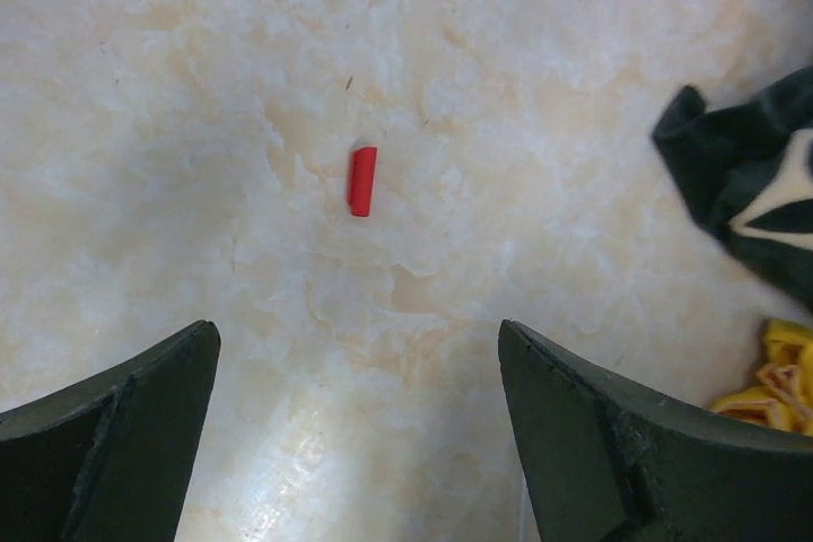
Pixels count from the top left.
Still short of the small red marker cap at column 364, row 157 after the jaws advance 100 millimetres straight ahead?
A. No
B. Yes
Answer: B
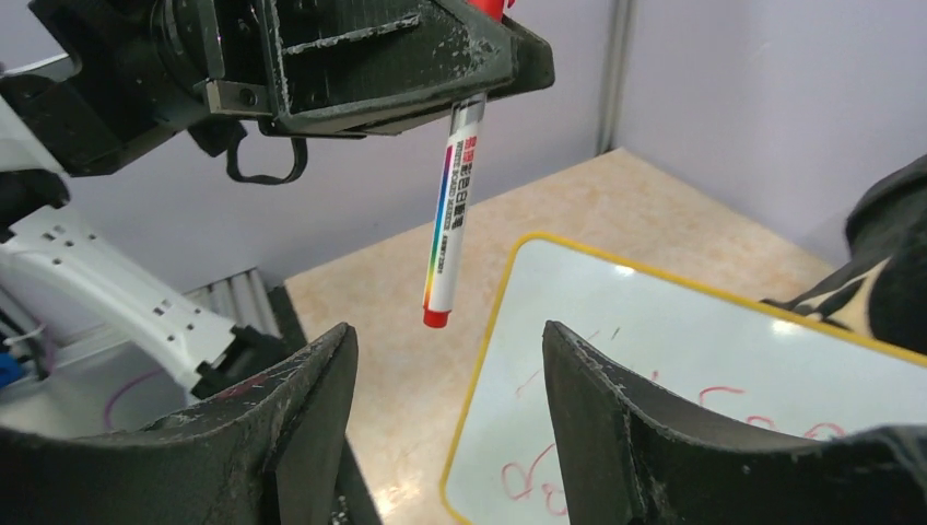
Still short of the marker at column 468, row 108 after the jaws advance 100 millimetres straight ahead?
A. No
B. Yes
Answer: A
